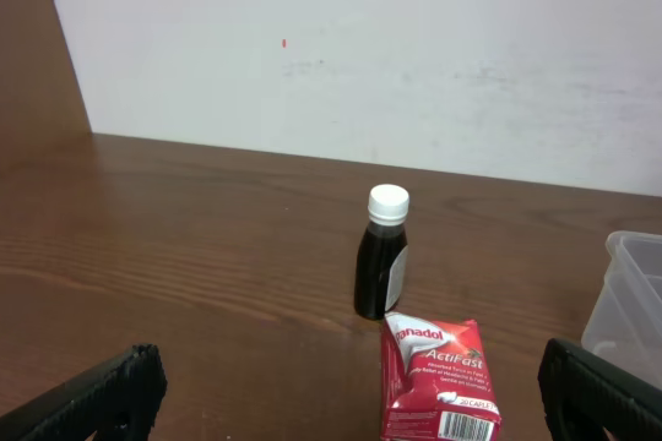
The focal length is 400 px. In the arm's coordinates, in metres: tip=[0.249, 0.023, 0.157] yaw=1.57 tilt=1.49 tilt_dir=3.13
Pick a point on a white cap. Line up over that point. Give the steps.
White cap: pixel (390, 197)
Going straight down, the gripper lands: below the image
Gap right in the image ≈ 0.040 m
Gap up in the image ≈ 0.197 m
Image right, in the arm's axes = (cos(yaw), sin(yaw)) = (cos(1.57), sin(1.57)) = (0.001, 1.000)
Image up, in the arm's axes = (-sin(yaw), cos(yaw)) = (-1.000, 0.001)
Move = gap right · image right + gap up · image up = 0.040 · (0.001, 1.000) + 0.197 · (-1.000, 0.001) = (-0.197, 0.040) m
Goal = tip + move = (0.249, 0.023) + (-0.197, 0.040) = (0.052, 0.063) m
Distance to move = √((-0.197)² + 0.040²) = 0.201 m
Lined up before the move (within 0.02 m)? 0.201 ≥ 0.02, so no
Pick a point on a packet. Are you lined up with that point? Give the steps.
Packet: pixel (439, 397)
Going straight down, the gripper lands: below the image
Gap right in the image ≈ 0.068 m
Gap up in the image ≈ 0.085 m
Image right, in the arm's axes = (cos(yaw), sin(yaw)) = (cos(1.57), sin(1.57)) = (0.001, 1.000)
Image up, in the arm's axes = (-sin(yaw), cos(yaw)) = (-1.000, 0.001)
Move = gap right · image right + gap up · image up = 0.068 · (0.001, 1.000) + 0.085 · (-1.000, 0.001) = (-0.085, 0.068) m
Goal = tip + move = (0.249, 0.023) + (-0.085, 0.068) = (0.164, 0.091) m
Distance to move = √((-0.085)² + 0.068²) = 0.109 m
Lined up (within 0.02 m)? 0.109 ≥ 0.02, so no
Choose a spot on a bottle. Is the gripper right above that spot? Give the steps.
Bottle: pixel (381, 257)
Going straight down, the gripper lands: below the image
Gap right in the image ≈ 0.039 m
Gap up in the image ≈ 0.188 m
Image right, in the arm's axes = (cos(yaw), sin(yaw)) = (cos(1.57), sin(1.57)) = (0.001, 1.000)
Image up, in the arm's axes = (-sin(yaw), cos(yaw)) = (-1.000, 0.001)
Move = gap right · image right + gap up · image up = 0.039 · (0.001, 1.000) + 0.188 · (-1.000, 0.001) = (-0.188, 0.039) m
Goal = tip + move = (0.249, 0.023) + (-0.188, 0.039) = (0.061, 0.062) m
Distance to move = √((-0.188)² + 0.039²) = 0.192 m
Lined up (within 0.02 m)? 0.192 ≥ 0.02, so no
